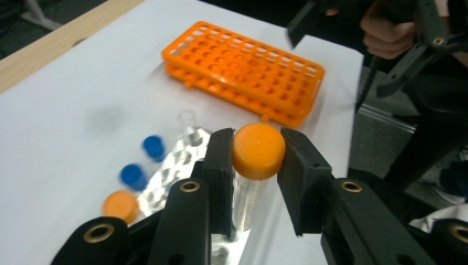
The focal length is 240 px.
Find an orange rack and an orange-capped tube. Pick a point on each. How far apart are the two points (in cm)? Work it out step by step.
Orange rack: pixel (223, 63), depth ≈ 37.2 cm
Orange-capped tube: pixel (258, 146), depth ≈ 9.4 cm
Difference across the image ≈ 11.6 cm
Depth difference = 37.2 − 9.4 = 27.8 cm
Total distance = √(difference across the image² + depth difference²) = √(11.6² + 27.8²) = 30.1 cm
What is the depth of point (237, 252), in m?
0.192
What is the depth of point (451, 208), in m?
0.352
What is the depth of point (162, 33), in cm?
47.8
